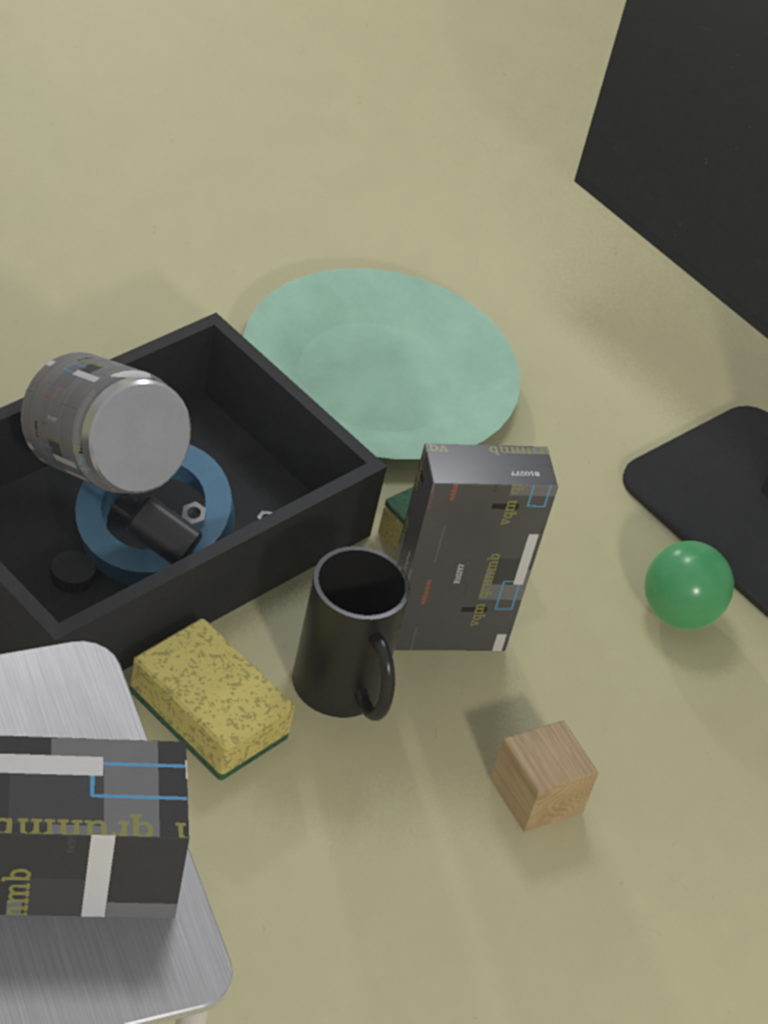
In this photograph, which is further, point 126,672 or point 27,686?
point 126,672

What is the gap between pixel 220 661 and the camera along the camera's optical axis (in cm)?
148.3

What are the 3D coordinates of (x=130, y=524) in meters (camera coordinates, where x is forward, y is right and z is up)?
(1.514, -0.178, -0.009)

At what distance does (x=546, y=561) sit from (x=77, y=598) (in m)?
0.362

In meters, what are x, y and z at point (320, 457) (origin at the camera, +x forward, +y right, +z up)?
(1.632, -0.048, 0.041)

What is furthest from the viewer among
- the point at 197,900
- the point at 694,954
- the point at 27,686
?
the point at 694,954

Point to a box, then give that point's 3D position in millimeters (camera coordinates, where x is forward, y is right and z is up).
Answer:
(472, 543), at (1493, 61, -22)

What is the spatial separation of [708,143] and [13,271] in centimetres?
57.8

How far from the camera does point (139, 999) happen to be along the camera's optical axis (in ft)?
3.833

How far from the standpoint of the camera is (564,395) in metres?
1.794

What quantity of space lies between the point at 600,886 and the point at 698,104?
0.587 meters

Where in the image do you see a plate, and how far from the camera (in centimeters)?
(390, 358), 178.3 centimeters

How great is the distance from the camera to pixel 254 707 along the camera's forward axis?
1.461m

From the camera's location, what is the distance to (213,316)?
1.674 m

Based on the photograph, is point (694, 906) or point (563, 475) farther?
point (563, 475)

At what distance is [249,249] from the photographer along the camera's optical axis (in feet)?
6.092

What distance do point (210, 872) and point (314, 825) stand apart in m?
0.081

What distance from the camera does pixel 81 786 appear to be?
1165mm

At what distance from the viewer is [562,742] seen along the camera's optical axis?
1.471 metres
